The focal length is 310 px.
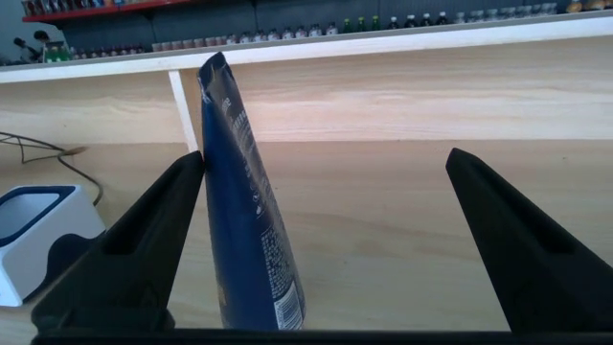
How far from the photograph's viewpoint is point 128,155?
0.554 metres

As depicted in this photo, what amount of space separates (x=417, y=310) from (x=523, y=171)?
0.834ft

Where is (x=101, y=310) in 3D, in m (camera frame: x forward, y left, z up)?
(0.060, 0.040, -0.026)

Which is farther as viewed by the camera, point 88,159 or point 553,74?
point 88,159

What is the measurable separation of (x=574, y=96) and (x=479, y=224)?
0.431 m

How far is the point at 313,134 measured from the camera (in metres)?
0.506

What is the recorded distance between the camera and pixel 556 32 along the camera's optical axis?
1.045 feet

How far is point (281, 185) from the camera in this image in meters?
0.400

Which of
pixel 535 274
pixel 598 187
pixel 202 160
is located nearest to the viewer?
pixel 535 274

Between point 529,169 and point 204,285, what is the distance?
0.384 meters

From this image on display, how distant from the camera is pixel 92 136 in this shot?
0.635 meters

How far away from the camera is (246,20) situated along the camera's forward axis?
178.9 cm

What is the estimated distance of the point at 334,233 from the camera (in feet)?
1.003

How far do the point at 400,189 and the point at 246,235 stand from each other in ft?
0.893

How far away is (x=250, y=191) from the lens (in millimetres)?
120

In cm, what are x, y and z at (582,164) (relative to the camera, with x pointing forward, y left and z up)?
(37.4, -32.9, 1.1)

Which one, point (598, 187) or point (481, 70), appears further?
point (481, 70)

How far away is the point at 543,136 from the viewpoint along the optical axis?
1.424 ft

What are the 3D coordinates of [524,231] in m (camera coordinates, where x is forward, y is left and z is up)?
(0.082, -0.057, -0.015)

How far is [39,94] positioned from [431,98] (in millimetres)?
718

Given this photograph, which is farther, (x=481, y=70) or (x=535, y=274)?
(x=481, y=70)

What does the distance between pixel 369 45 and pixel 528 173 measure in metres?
0.239

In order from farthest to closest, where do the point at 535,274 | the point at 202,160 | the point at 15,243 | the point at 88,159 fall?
the point at 88,159 > the point at 15,243 > the point at 202,160 > the point at 535,274
